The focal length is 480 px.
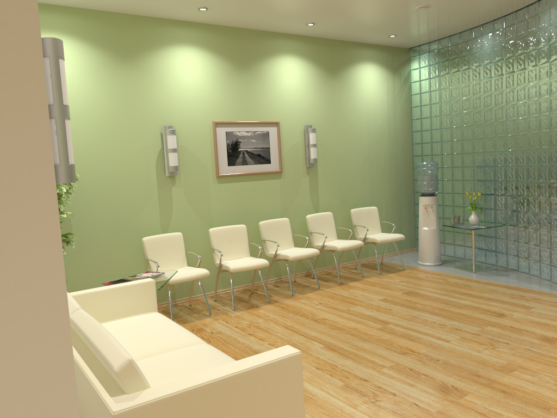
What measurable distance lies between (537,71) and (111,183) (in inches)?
204

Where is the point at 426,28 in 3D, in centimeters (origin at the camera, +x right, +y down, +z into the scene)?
(205, -250, 668)

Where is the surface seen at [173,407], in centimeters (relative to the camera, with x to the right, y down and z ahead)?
(-41, 78, 190)

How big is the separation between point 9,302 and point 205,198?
15.7 ft

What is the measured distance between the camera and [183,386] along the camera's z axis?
1954 millimetres

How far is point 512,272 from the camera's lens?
636cm

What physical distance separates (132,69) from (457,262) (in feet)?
17.0

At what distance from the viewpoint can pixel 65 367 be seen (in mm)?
1267

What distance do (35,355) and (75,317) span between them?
4.66 ft

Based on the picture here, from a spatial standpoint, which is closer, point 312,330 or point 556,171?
point 312,330

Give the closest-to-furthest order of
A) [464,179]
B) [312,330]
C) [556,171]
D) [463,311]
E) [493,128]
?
[312,330] → [463,311] → [556,171] → [493,128] → [464,179]

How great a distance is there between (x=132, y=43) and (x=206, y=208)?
207 cm

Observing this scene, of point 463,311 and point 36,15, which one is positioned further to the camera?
point 463,311

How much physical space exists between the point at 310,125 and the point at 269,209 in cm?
133

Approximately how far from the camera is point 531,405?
10.0ft

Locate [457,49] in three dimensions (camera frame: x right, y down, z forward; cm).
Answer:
(263, -234, 708)

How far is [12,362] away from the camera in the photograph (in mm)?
1198

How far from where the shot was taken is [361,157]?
24.3ft

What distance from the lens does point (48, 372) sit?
1.25 m

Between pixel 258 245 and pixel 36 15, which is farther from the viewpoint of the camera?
pixel 258 245

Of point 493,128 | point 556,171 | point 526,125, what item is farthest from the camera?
point 493,128

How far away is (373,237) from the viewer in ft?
22.1

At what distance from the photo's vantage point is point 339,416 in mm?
3062
